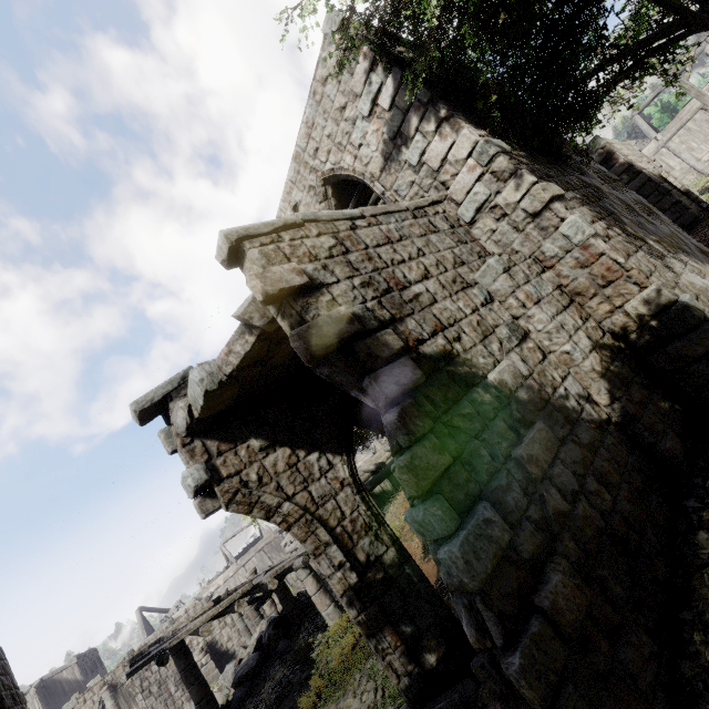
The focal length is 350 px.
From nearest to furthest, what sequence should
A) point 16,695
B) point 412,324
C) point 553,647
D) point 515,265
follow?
point 553,647, point 412,324, point 515,265, point 16,695

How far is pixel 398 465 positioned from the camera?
3.27m

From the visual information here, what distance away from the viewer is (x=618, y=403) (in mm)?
5109

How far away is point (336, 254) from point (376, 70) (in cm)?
518

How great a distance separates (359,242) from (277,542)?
41.5 meters

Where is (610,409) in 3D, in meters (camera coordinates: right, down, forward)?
(3.76, 0.80, 5.20)

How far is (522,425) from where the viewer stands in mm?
4305

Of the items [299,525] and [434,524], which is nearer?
[434,524]

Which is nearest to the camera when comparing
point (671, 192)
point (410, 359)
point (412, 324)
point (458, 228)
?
point (410, 359)

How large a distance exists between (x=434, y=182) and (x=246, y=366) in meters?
5.37

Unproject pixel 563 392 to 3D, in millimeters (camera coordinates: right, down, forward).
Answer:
(2964, 542, 5031)

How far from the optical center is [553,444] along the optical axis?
429cm

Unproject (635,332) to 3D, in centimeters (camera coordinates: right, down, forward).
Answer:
(462, -36, 583)

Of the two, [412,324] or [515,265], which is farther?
[515,265]

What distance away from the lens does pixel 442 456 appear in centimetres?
351

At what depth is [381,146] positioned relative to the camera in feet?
25.8

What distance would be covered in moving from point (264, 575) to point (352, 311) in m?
10.5

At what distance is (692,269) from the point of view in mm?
7133

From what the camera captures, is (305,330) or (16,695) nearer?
(305,330)

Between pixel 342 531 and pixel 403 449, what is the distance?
3.13 m

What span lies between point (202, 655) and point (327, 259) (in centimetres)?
2900

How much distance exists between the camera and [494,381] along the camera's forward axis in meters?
4.60

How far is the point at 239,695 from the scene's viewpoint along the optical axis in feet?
37.8
